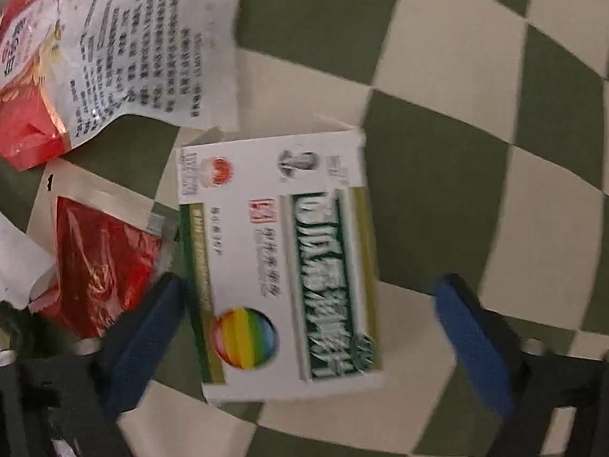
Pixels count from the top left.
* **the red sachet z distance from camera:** 123 mm
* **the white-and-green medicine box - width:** 61 mm
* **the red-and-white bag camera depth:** 115 mm
